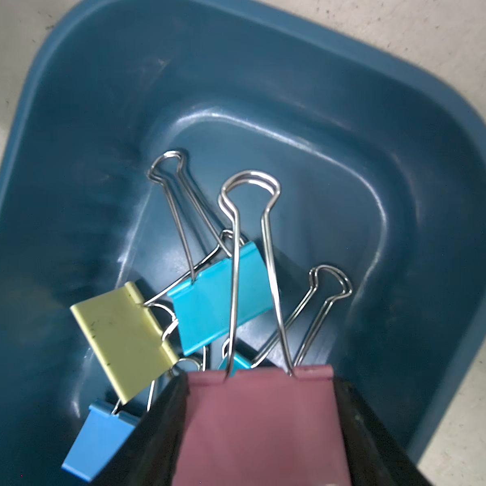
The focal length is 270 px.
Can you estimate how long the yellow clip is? Around 4.9 cm.
